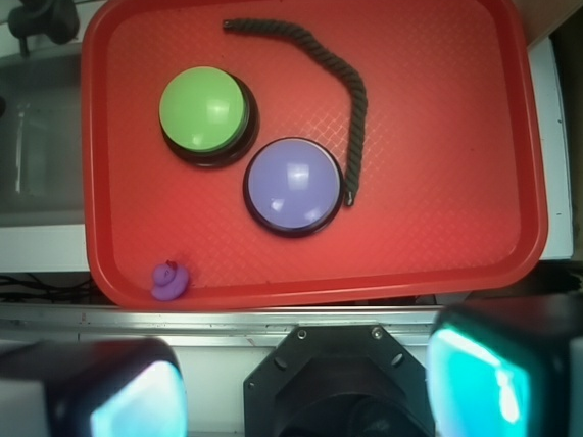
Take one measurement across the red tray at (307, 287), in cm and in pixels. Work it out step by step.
Real size ≈ 42.9 cm
Opposite edges: (83, 150), (539, 142)
Size in the image = √((539 - 83)² + (150 - 142)²) = 456 px
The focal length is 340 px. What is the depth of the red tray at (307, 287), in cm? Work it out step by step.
Distance from the camera = focal length × real size / size in the image = 340 × 42.9 / 456 = 32.0 cm
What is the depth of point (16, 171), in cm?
31.4
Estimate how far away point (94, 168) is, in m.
0.301
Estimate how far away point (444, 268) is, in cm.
31.2
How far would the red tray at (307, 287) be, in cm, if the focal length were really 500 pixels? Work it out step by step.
Distance from the camera = focal length × real size / size in the image = 500 × 42.9 / 456 = 47.0 cm
